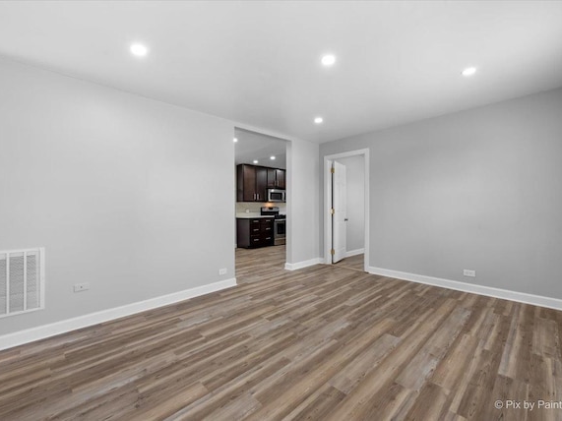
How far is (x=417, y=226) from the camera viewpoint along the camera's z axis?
4.25 m

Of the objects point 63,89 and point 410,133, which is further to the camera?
point 410,133

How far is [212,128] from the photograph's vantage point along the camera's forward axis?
3735 millimetres

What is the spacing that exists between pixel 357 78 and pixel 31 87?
328 cm

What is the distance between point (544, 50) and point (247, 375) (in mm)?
3787

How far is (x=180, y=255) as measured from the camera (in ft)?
11.1

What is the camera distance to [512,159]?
136 inches

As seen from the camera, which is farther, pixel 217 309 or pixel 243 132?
pixel 243 132

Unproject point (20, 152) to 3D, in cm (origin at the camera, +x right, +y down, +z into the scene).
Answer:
(-247, -54, 227)

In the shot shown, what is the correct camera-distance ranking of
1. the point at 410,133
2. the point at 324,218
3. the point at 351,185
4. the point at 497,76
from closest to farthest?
the point at 497,76
the point at 410,133
the point at 324,218
the point at 351,185

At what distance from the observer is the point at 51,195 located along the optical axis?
2429 millimetres

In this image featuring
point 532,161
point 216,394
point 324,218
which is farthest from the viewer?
point 324,218

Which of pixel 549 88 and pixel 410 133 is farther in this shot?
pixel 410 133

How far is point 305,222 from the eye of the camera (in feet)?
17.5

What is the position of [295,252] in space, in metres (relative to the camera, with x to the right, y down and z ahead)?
(0.29, 0.85, 5.09)

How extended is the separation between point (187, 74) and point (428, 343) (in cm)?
352

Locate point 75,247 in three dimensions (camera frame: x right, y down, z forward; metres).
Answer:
(-2.18, 0.39, 2.56)

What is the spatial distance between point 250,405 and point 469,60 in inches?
136

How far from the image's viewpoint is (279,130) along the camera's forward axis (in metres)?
4.59

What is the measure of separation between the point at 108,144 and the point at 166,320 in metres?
2.11

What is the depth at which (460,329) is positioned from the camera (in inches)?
103

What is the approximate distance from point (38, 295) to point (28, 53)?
2252 mm

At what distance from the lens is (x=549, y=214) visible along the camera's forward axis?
10.5 ft
